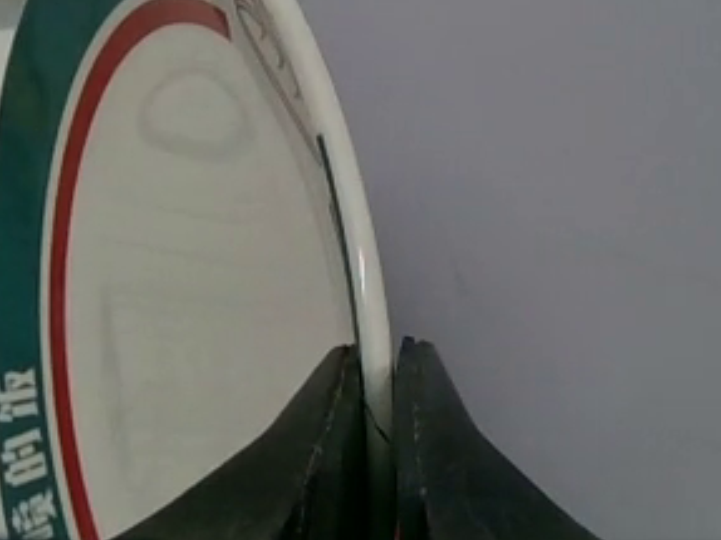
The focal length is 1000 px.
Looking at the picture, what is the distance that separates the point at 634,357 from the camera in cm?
36.7

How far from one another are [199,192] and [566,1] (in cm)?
19.1

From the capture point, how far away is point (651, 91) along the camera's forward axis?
12.90 inches

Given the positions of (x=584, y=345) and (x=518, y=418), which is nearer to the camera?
(x=584, y=345)

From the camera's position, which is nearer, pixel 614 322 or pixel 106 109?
pixel 106 109

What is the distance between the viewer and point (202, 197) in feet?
0.704

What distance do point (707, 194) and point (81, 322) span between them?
7.80 inches

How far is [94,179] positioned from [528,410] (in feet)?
0.807

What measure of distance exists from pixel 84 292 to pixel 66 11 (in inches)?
2.72

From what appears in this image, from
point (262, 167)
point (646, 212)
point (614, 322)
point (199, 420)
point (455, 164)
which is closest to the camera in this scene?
point (262, 167)

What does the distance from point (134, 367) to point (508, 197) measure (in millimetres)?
206

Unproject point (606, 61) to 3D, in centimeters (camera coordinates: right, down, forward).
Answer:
(8.6, -7.3, 34.1)

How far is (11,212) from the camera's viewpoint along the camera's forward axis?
26.8 cm

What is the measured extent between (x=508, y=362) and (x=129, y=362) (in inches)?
8.82

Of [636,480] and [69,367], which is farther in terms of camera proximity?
[636,480]

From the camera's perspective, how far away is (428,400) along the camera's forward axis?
4.51 inches

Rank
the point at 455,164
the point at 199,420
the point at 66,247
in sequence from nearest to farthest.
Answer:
the point at 199,420, the point at 66,247, the point at 455,164

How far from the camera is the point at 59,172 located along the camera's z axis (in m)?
0.251

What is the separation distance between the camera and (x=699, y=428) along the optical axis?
13.67 inches

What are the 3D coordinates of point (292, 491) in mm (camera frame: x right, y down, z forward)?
(-6, 20, 90)

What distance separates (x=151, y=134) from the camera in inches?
8.78

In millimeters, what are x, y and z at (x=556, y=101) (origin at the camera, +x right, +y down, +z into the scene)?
(74, -63, 368)

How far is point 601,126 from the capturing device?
35.1cm
